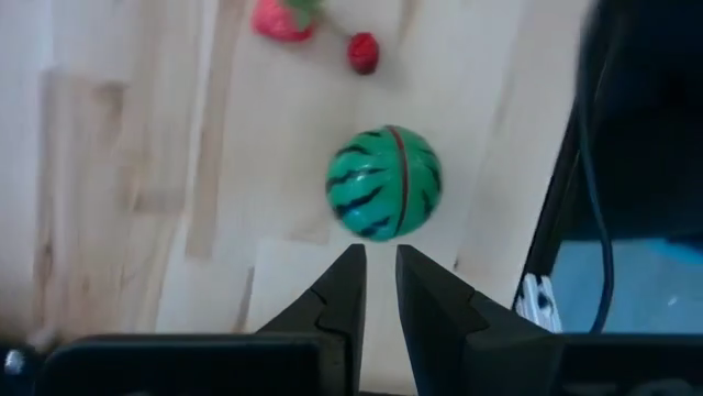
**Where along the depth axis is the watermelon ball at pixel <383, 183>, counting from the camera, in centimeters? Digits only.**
16.5

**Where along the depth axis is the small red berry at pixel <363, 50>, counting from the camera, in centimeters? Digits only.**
19.0

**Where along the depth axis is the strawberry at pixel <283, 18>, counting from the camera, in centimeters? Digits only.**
17.2

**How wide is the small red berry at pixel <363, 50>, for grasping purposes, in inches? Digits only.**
0.7

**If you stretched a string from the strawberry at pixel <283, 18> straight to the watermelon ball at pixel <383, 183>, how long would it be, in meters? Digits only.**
0.094

